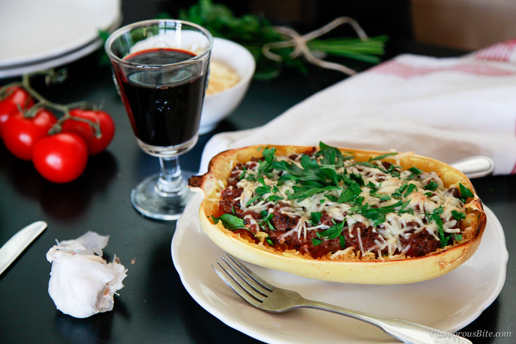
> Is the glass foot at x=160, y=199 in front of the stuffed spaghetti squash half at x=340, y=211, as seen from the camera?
no
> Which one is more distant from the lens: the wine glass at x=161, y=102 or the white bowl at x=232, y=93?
the white bowl
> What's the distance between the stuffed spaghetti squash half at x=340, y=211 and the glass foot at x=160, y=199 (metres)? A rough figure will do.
0.16 metres
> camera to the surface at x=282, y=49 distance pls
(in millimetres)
769 millimetres
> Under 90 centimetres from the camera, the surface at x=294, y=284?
yes
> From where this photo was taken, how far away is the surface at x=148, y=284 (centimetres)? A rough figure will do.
50 centimetres
